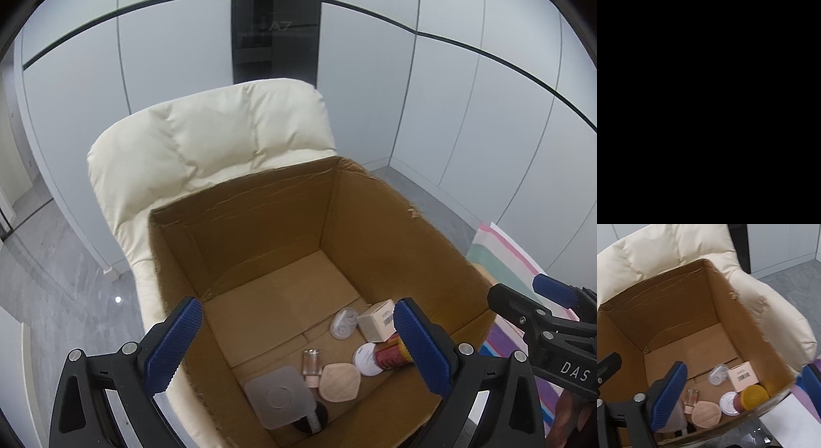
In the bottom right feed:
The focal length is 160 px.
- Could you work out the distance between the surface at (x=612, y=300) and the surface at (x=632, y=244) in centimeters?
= 23.2
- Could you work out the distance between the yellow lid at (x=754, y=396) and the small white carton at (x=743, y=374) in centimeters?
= 5.7
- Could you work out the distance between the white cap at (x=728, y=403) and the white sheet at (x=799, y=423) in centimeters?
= 15.5
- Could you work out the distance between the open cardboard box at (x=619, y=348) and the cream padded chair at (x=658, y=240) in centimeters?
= 33.7
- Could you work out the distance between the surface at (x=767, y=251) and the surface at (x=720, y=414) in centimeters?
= 112.7
